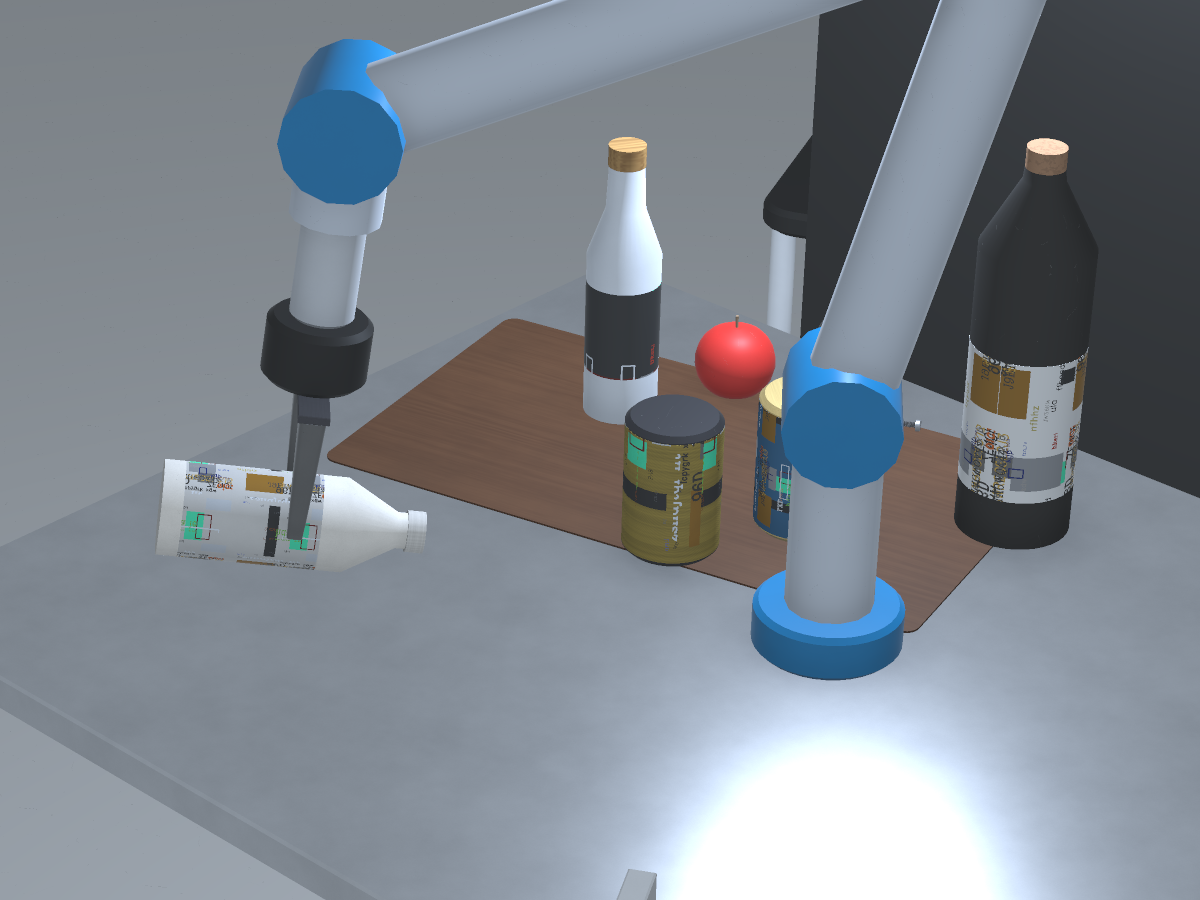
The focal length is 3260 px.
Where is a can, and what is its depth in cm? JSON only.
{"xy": [672, 480], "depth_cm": 238.7}
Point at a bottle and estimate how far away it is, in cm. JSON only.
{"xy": [1027, 360], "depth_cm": 238.5}
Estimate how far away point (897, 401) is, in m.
2.21
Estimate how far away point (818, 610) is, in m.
2.29
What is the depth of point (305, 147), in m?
2.14
